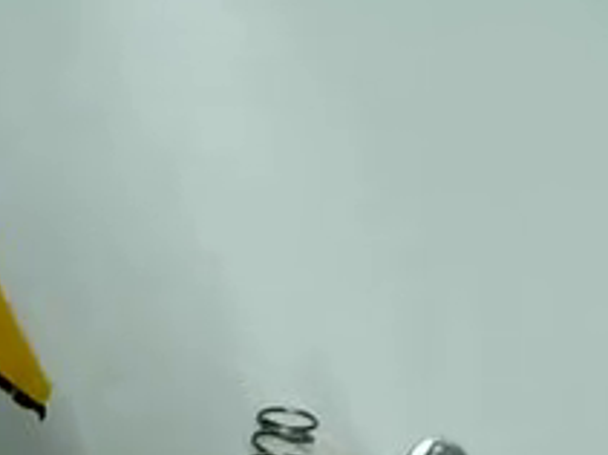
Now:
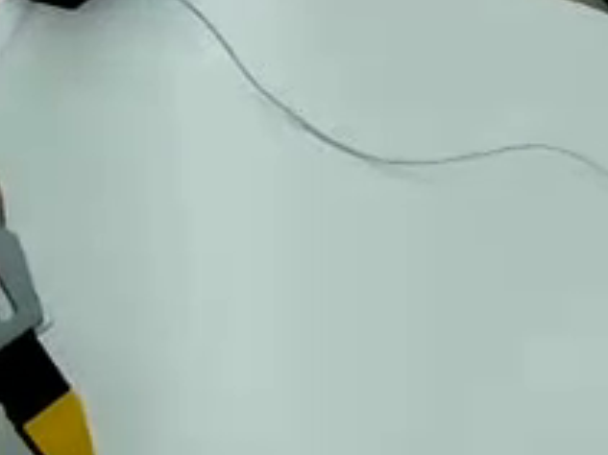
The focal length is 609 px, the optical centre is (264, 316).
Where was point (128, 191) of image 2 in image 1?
[49, 33]
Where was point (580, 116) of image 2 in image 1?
out of view
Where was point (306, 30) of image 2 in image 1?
out of view
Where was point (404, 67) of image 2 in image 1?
out of view
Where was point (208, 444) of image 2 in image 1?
[208, 294]
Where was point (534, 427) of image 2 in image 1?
out of view
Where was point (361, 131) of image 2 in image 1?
out of view
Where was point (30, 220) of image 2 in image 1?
out of view
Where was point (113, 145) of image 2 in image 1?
out of view
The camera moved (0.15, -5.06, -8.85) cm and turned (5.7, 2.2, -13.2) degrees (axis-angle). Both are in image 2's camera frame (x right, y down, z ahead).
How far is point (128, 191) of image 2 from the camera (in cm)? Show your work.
In image 1: (49, 33)
Lens distortion: too large to triangulate
Depth by eye ~ 33.5 cm
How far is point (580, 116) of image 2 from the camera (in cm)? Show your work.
In image 1: out of view, so can't triangulate
Depth by eye ~ 47.7 cm
